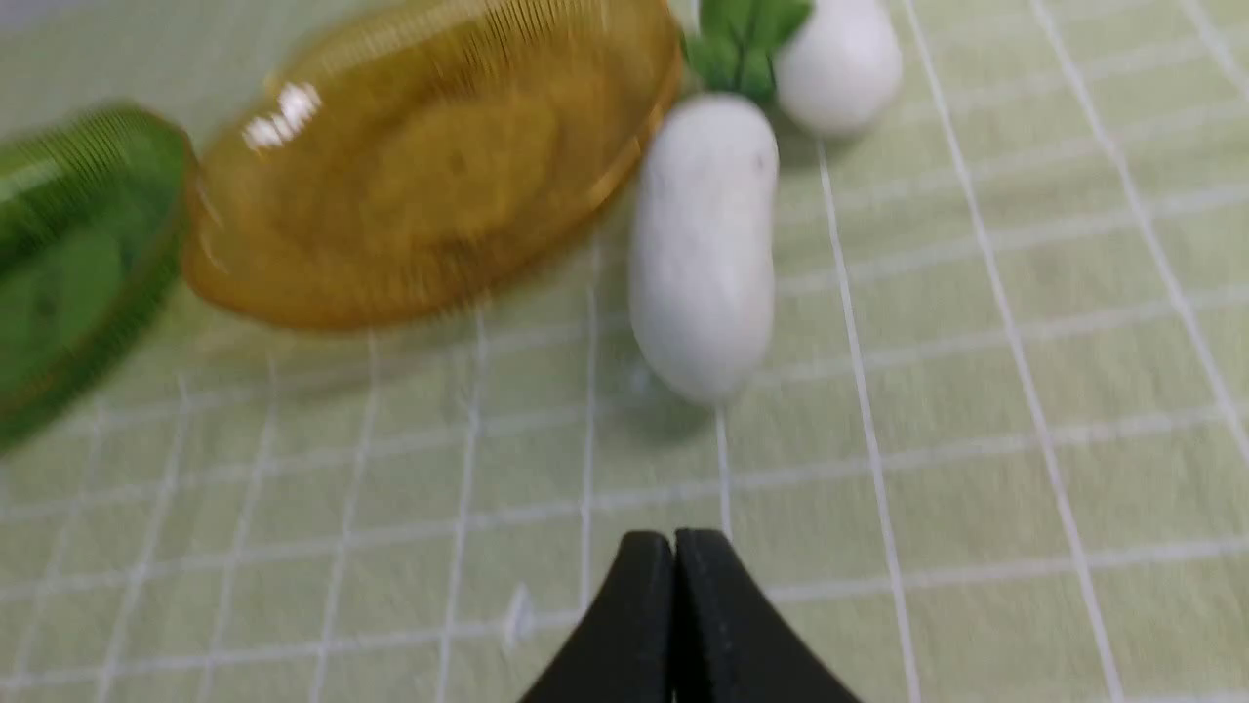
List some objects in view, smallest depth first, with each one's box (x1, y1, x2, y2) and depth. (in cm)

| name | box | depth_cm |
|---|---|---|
| white oblong vegetable | [628, 95, 779, 405] | 27.8 |
| white round vegetable | [774, 0, 903, 138] | 32.7 |
| amber plastic bowl | [183, 0, 682, 330] | 44.2 |
| green bowl | [0, 104, 196, 450] | 51.6 |

